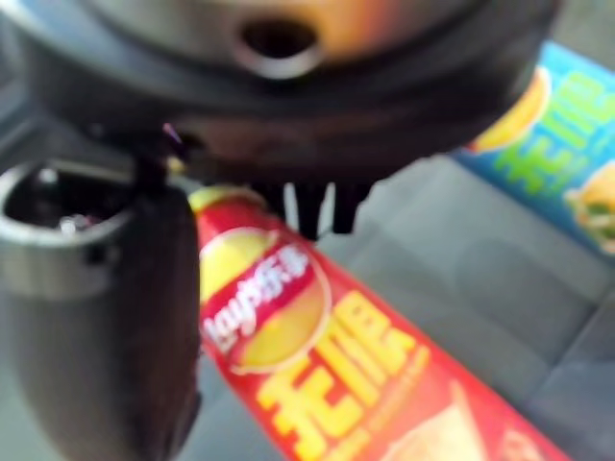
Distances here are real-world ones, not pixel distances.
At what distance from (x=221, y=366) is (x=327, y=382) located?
3.2 cm

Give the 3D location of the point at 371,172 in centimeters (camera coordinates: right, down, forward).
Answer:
(1.5, -1.6, 6.9)

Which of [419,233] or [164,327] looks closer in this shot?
[164,327]

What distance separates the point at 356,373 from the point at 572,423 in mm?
161

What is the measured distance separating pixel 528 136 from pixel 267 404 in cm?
15.1

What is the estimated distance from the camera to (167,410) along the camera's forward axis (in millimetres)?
71

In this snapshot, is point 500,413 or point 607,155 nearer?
point 500,413

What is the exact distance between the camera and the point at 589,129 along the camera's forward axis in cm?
11.9

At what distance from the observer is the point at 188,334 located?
0.070 m

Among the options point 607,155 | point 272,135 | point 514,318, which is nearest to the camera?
point 272,135

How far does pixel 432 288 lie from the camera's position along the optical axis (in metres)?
0.233

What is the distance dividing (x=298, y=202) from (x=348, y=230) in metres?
0.024

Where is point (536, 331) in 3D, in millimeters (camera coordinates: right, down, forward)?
(167, 67, 210)

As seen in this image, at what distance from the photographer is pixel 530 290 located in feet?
0.727

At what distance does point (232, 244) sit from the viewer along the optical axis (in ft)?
0.279

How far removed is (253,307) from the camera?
0.080 meters

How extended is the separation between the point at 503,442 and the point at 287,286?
0.067 m

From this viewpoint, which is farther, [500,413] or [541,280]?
[541,280]

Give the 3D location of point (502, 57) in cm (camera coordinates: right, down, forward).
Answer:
(3.2, -3.0, 4.8)

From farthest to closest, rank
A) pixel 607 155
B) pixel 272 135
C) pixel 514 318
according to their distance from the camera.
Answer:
pixel 514 318, pixel 607 155, pixel 272 135

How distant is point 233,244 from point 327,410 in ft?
0.169

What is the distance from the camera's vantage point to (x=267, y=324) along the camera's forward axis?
7.8 centimetres

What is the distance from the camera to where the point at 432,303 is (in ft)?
0.749
